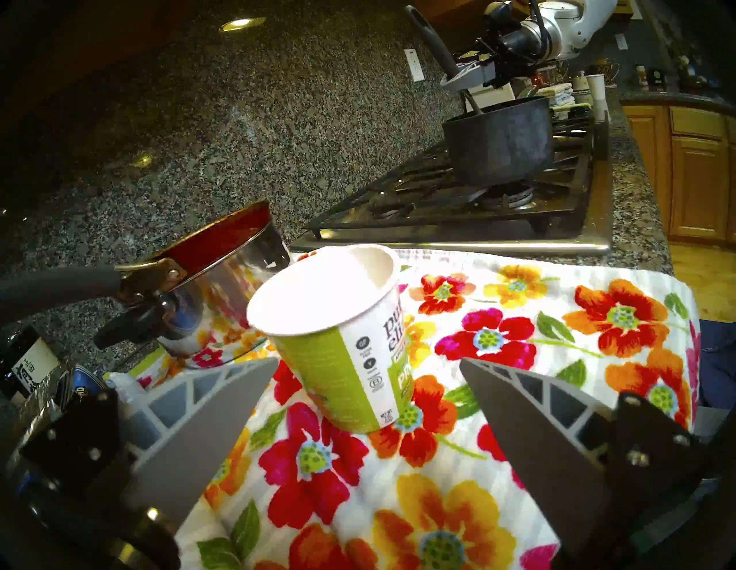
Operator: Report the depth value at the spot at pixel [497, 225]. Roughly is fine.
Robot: About 32 cm
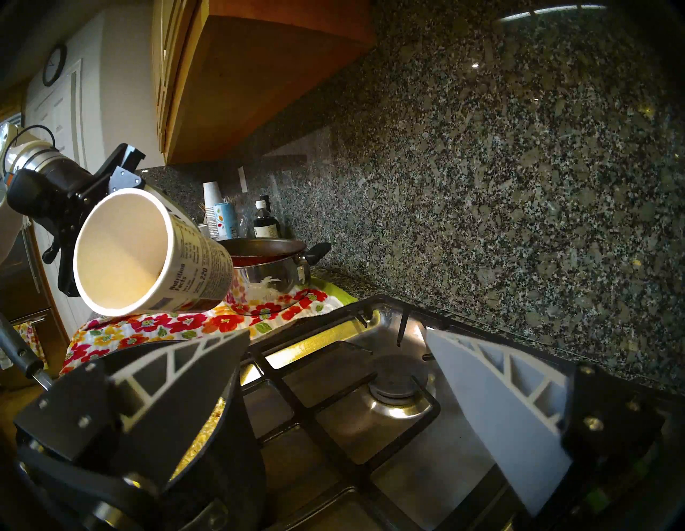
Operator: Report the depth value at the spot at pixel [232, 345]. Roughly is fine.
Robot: About 10 cm
